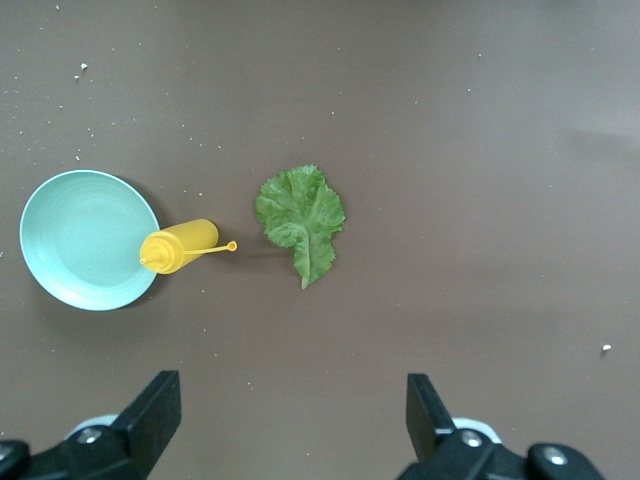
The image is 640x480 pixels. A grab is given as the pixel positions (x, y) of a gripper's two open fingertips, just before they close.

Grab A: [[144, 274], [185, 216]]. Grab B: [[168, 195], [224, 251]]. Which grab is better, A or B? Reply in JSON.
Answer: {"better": "A", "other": "misses"}

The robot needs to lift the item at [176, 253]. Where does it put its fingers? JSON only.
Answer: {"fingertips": [[163, 285], [180, 211]]}

